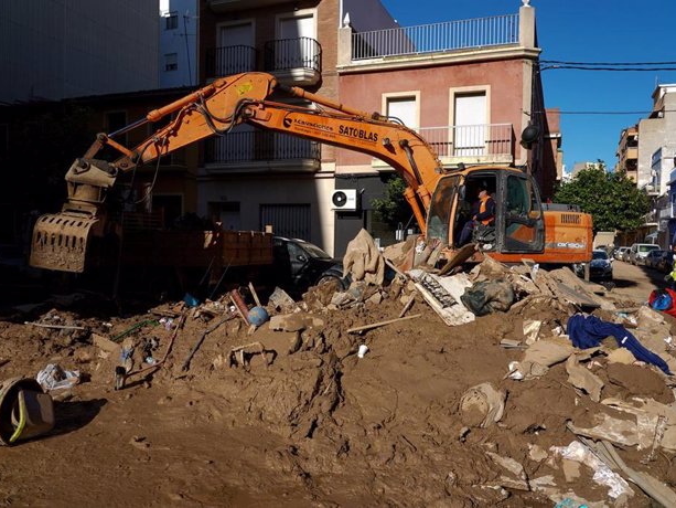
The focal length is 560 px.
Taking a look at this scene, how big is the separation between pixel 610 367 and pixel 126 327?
595 cm

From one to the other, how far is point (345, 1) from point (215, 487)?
19670 millimetres

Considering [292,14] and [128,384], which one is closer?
[128,384]

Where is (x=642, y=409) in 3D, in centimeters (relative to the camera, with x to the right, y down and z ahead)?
(277, 141, 513)

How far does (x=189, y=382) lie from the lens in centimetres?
592

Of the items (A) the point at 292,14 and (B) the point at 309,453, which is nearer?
(B) the point at 309,453

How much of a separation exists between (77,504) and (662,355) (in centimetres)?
606

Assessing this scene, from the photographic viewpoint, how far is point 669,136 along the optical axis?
5609cm

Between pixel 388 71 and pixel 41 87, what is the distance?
16.1 meters

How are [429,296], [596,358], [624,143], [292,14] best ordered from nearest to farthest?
1. [596,358]
2. [429,296]
3. [292,14]
4. [624,143]

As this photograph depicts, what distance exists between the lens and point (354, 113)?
31.3 ft

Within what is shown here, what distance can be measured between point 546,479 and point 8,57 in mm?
26785

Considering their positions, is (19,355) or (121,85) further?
(121,85)

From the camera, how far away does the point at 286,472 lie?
434cm

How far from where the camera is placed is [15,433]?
446 cm

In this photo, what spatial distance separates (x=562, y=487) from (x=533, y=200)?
220 inches

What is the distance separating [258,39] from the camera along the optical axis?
21.0 m

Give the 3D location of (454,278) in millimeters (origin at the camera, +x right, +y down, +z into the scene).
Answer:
(1544, 328, 7444)

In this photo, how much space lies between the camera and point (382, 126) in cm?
940

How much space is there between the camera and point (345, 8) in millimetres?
20468

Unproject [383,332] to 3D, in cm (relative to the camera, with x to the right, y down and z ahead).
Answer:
(53, 93, 662)

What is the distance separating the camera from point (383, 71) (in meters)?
19.6

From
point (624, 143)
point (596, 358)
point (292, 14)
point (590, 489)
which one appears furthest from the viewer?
point (624, 143)
